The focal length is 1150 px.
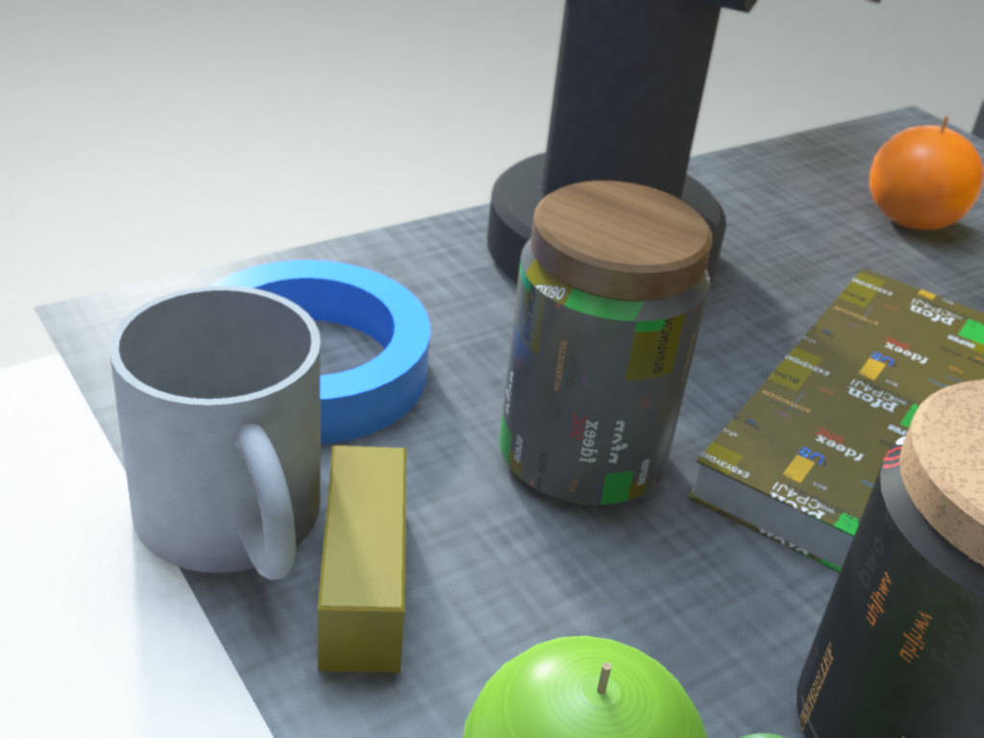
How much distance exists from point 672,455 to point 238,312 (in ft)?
0.628

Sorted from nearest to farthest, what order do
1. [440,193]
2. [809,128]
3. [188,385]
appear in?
[188,385]
[440,193]
[809,128]

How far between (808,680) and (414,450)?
184 millimetres

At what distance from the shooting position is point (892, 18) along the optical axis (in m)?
3.705

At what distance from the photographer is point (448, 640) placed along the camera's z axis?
0.398 meters

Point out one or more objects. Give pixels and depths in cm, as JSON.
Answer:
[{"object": "jar", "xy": [602, 340], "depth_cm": 40.5}]

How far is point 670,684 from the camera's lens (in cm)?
31.7

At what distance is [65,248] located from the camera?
2161mm

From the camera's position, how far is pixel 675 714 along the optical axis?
308 millimetres

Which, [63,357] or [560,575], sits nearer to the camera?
[560,575]

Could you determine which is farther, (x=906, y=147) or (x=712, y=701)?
(x=906, y=147)

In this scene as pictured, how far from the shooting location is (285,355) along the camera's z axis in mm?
431

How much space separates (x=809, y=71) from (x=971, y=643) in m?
3.190

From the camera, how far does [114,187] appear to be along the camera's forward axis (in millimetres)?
2363

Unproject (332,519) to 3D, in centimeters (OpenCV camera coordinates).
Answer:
(-5.5, 5.2, 39.5)

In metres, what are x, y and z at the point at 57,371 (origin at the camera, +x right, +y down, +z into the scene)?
(-0.190, 0.001, 0.499)

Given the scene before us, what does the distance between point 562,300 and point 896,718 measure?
172 millimetres

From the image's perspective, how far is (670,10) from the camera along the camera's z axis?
505 millimetres
